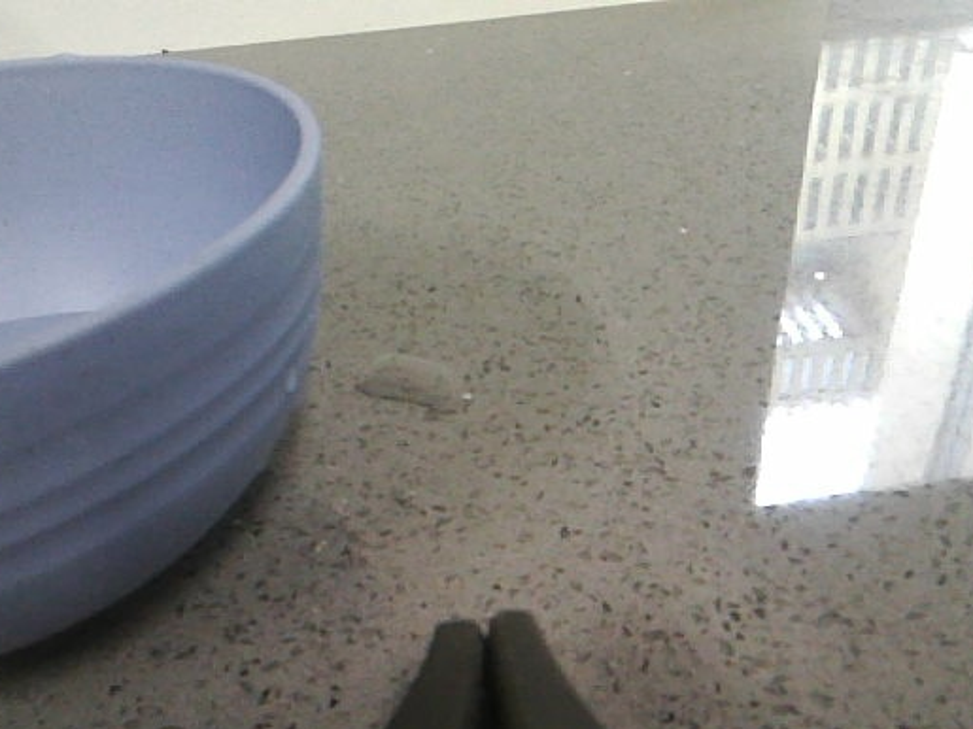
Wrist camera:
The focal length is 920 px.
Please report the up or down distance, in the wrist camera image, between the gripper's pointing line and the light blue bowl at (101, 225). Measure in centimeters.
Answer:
up by 4.0cm
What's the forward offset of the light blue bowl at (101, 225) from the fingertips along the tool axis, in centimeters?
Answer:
12.6cm
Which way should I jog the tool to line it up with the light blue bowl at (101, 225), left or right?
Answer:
left
